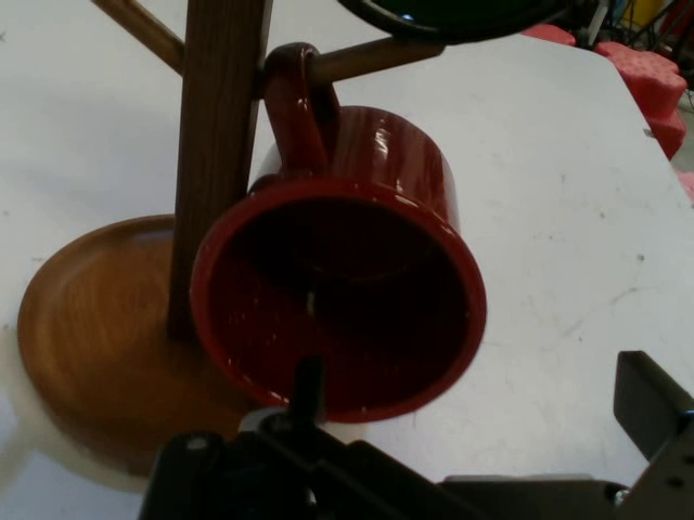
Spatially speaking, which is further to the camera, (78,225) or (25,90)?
(25,90)

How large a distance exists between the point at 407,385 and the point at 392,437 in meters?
0.062

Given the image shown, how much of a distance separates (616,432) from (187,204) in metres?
0.234

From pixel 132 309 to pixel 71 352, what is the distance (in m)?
0.034

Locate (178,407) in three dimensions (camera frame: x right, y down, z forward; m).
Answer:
(-0.067, 0.059, 0.260)

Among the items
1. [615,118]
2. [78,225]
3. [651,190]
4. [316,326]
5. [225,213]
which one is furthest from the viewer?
[615,118]

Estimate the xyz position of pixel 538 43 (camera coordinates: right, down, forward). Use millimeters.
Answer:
(217, -246, 754)

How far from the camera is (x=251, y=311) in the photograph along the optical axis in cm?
26.4

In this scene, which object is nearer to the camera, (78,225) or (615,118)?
(78,225)

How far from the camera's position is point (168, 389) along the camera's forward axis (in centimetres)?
26.6

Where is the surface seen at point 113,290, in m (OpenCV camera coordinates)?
(-0.106, 0.014, 0.297)

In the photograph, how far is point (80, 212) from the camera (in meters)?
0.368

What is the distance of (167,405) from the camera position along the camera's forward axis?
0.260 m

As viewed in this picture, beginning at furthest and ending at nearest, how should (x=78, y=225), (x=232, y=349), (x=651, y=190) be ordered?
1. (x=651, y=190)
2. (x=78, y=225)
3. (x=232, y=349)

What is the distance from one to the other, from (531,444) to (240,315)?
0.497ft

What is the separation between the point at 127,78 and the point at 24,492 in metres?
0.343

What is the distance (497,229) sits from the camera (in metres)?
0.444

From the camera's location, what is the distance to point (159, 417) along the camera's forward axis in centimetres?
25.6

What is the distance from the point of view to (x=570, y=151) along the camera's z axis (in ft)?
1.830

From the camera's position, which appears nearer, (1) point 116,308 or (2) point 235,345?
(2) point 235,345

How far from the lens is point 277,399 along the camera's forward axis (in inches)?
9.54

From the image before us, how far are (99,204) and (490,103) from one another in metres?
0.371

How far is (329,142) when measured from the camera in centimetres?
22.6
